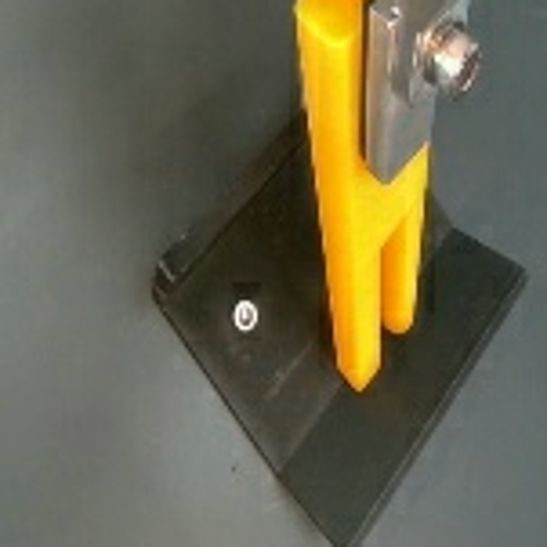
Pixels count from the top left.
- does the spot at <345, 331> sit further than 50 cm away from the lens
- no
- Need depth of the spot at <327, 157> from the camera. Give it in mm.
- 143 mm
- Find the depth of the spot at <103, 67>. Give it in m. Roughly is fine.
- 0.24 m
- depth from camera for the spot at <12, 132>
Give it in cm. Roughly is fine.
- 23 cm
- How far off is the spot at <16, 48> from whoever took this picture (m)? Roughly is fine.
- 0.23 m
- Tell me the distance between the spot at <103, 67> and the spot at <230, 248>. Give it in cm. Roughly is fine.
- 8 cm
